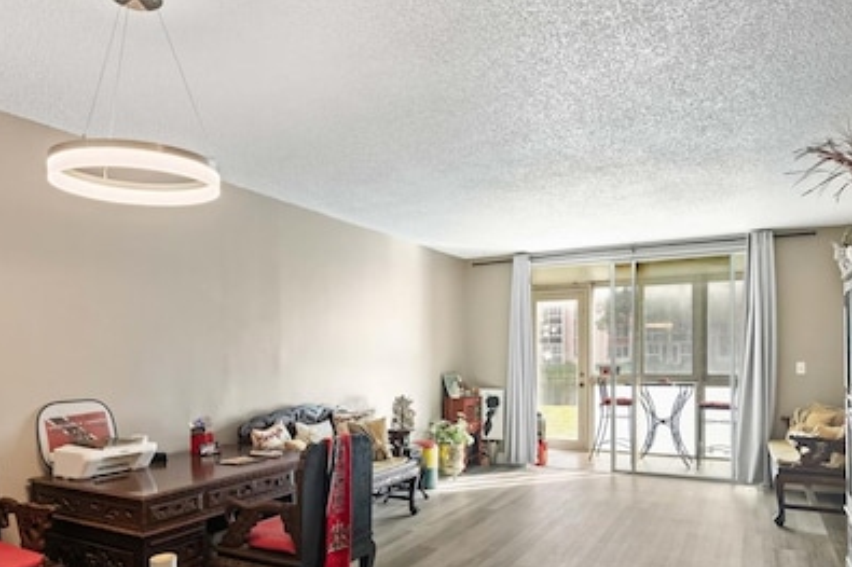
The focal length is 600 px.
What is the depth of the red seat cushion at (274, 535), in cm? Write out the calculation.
Endpoints: (247, 542), (293, 542)
Actual size ≈ 24.3 cm
Size in pixels = 293 - 247 = 46 px
Depth = focal length · actual size / size in pixels = 600 · 24.3 / 46 = 317.0 cm
